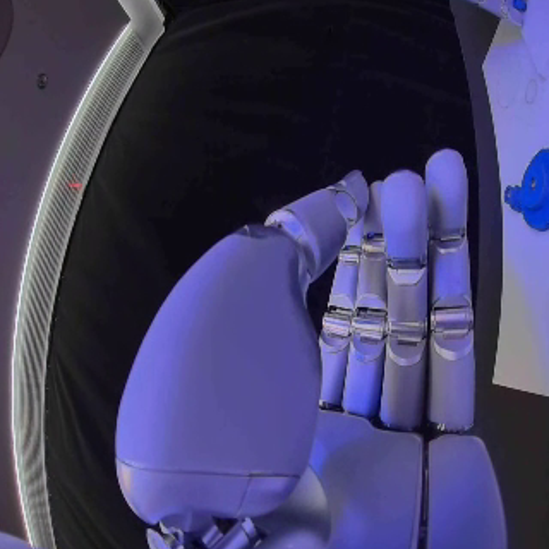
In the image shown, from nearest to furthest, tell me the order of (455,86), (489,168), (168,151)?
(489,168), (455,86), (168,151)

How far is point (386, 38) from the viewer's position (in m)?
0.600

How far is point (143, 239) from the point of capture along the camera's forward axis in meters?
0.733

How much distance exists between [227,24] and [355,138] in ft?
2.707

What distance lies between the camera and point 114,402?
0.666 m

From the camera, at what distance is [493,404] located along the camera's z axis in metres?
0.156

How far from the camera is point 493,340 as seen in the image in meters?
0.179

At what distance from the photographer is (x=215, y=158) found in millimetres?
704

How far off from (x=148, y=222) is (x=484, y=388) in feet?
2.983

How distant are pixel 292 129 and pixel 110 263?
75.5cm

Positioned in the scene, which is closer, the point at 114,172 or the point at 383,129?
the point at 383,129

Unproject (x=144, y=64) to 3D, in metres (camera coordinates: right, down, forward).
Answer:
(-0.735, -0.907, 0.964)

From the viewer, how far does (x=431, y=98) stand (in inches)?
21.01

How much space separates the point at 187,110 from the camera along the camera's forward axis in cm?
78.3

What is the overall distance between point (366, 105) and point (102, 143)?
1.169 m

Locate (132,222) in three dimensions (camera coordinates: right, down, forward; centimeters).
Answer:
(-52.3, -15.0, 76.0)

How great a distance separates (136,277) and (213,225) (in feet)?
1.054

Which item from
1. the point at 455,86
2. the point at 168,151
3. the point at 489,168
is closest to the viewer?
the point at 489,168

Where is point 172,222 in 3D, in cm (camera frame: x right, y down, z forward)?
(-33.4, -13.4, 70.9)

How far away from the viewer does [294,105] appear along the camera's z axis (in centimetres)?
66.0

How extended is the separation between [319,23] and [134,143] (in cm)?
85.9

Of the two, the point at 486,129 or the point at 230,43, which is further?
the point at 230,43
